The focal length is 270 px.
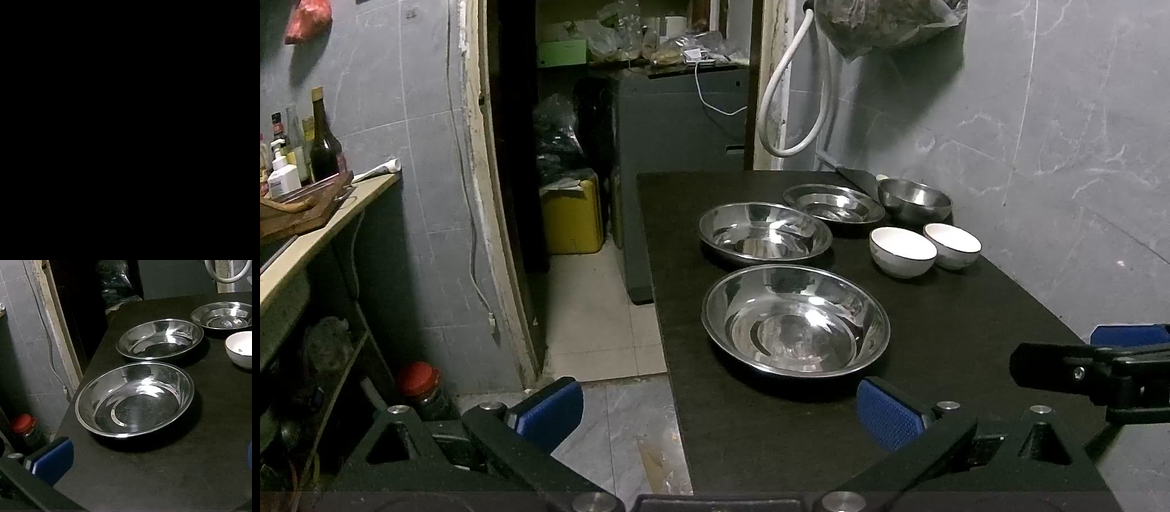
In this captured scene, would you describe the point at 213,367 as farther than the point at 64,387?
No

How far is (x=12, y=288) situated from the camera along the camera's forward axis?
107.3cm

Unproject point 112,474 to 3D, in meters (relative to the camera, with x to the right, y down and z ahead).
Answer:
(-0.018, 0.104, 0.311)

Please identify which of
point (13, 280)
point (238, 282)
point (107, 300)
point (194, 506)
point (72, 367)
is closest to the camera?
point (194, 506)

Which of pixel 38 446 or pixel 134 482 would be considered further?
pixel 38 446

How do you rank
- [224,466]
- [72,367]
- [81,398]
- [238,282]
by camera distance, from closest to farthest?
1. [224,466]
2. [81,398]
3. [238,282]
4. [72,367]

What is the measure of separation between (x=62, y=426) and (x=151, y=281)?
3.783 ft

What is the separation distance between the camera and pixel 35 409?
1465mm

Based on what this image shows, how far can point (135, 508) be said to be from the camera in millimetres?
266

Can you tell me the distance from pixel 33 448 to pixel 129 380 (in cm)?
110.5

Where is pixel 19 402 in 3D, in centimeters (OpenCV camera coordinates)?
(-59.7, 9.4, 144.0)

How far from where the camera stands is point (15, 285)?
1.063 m

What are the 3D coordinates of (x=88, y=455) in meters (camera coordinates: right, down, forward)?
(-0.049, 0.090, 0.344)

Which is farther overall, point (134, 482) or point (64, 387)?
point (64, 387)

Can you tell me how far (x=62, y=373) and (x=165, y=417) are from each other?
1014mm

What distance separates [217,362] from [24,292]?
3.100 feet

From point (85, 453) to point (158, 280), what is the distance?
1.203 m

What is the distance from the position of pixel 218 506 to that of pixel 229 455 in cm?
7.0

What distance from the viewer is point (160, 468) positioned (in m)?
0.303

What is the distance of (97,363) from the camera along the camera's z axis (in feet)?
1.772

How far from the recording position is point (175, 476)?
0.289 meters

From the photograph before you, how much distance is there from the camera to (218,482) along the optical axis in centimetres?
26.8

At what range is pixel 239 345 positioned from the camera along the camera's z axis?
1.456 feet
